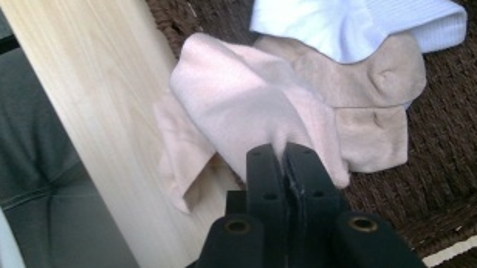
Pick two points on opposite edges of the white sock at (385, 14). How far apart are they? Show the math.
Real span ≈ 17.8 cm
Endpoints: (253, 14), (466, 14)
Span in pixels = 466 − 253 = 213 px
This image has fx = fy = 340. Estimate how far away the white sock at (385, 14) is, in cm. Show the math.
Distance = focal length × real span ÷ span in pixels = 340 × 17.8 ÷ 213 = 28.4 cm
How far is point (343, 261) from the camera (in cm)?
6.7
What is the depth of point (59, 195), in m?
0.47
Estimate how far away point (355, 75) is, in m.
0.29
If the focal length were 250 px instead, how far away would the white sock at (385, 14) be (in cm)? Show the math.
Distance = focal length × real span ÷ span in pixels = 250 × 17.8 ÷ 213 = 20.9 cm
